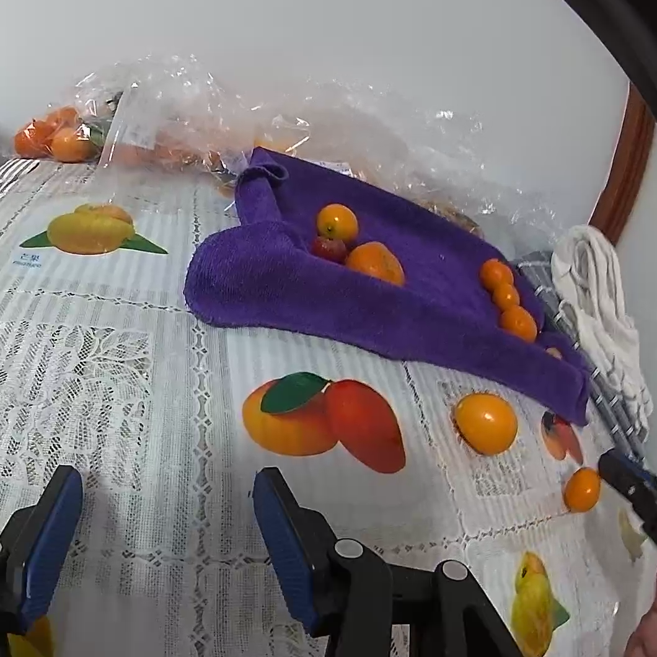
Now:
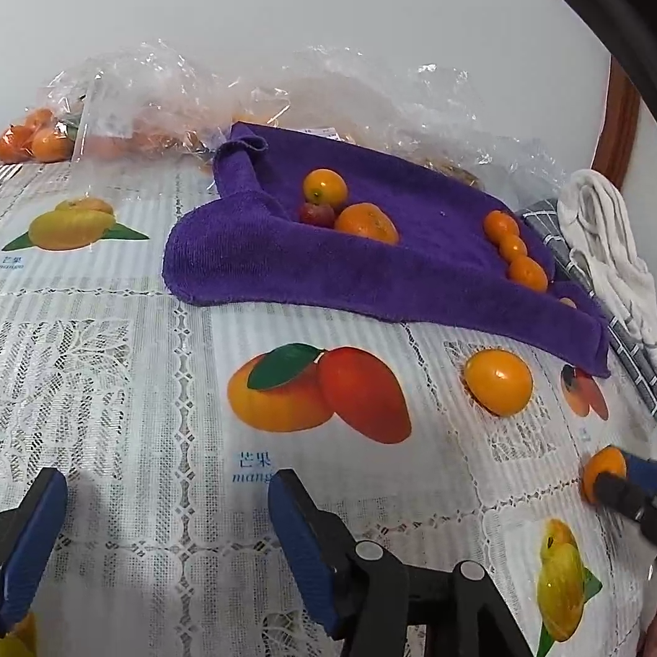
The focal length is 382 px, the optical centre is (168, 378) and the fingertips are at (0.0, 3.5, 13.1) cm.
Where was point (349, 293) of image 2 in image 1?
[358, 328]
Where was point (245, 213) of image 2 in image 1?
[270, 242]
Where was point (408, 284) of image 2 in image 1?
[413, 326]
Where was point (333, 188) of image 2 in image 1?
[346, 223]
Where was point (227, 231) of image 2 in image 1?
[252, 258]
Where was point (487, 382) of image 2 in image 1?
[475, 423]
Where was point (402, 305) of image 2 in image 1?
[403, 344]
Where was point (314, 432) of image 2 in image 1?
[320, 458]
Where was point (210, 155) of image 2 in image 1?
[230, 177]
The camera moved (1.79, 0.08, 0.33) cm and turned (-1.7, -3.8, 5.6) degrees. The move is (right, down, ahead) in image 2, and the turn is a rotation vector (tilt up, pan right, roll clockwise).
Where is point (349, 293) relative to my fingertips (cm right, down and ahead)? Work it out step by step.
Match in image 1: (358, 328)
Lens distortion: noticeable, but triangulation still works here
Corrected for the turn = (358, 328) rotated by (1.7, 3.8, -5.6) degrees = (385, 294)
Disparity in x = 385 - 349 = 36 px
Pixels from centre = 385 - 168 = 217 px
Depth = (focal length * move right - pixels from centre * move ahead) / disparity = (382 * 1.79 - 217 * 0.33) / 36 = (683.78 - 71.61) / 36 = 612.17 / 36 = 17.0 cm
Right of the camera ~ 9.0 cm
Down from the camera ~ -4.2 cm
Offset = (right, down, depth) - fingertips = (9.0, -4.2, 17.0) - (0.0, 3.5, 13.1) = (9.0, -7.7, 3.9) cm
Between the fingers? no
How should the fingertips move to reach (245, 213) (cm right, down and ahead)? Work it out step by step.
Match in image 1: (270, 242)
Lens distortion: noticeable, but triangulation still works here
Corrected for the turn = (270, 242) rotated by (1.7, 3.8, -5.6) degrees = (284, 215)
Disparity in x = 284 - 245 = 39 px
Pixels from centre = 284 - 168 = 116 px
Depth = (focal length * move right - pixels from centre * move ahead) / disparity = (382 * 1.79 - 116 * 0.33) / 39 = (683.78 - 38.28) / 39 = 645.5 / 39 = 16.6 cm
Right of the camera ~ 3.7 cm
Down from the camera ~ -7.8 cm
Offset = (right, down, depth) - fingertips = (3.7, -7.8, 16.6) - (0.0, 3.5, 13.1) = (3.7, -11.3, 3.5) cm
Between the fingers? no
